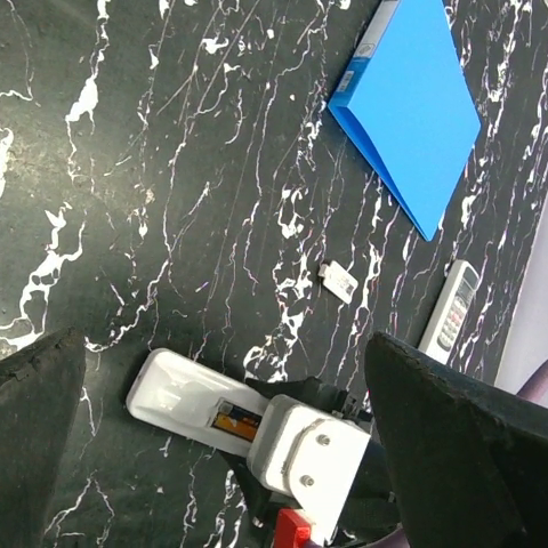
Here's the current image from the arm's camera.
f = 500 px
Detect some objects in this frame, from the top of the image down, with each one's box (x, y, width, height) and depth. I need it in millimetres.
blue binder: [329, 0, 152, 241]; 446 mm
white remote control: [419, 260, 61, 104]; 587 mm
small white plastic part: [319, 260, 39, 44]; 449 mm
small white plastic part: [126, 349, 142, 109]; 338 mm
white plastic device: [126, 349, 244, 197]; 223 mm
small white plastic part: [247, 395, 123, 151]; 223 mm

